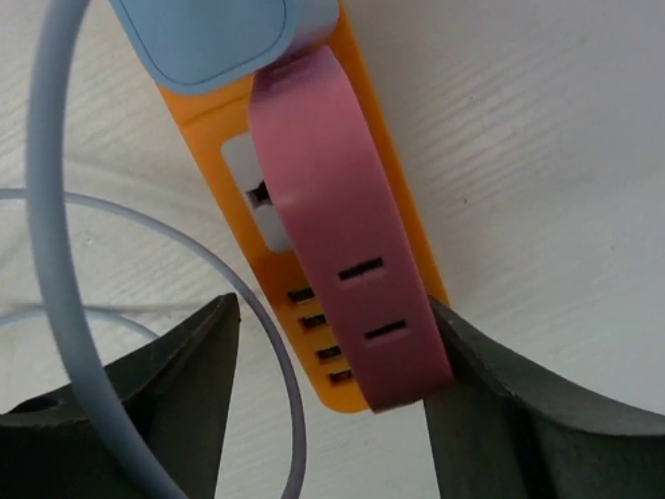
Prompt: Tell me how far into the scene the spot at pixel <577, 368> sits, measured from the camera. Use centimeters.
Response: 19.5 cm

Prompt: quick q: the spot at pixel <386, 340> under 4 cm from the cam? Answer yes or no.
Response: No

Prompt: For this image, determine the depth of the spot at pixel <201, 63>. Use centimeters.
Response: 8.0 cm

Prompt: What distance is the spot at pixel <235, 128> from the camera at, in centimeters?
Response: 12.9 cm

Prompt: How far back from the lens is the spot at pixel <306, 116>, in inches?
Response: 3.0 in

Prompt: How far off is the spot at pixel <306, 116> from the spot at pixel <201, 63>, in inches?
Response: 0.7 in

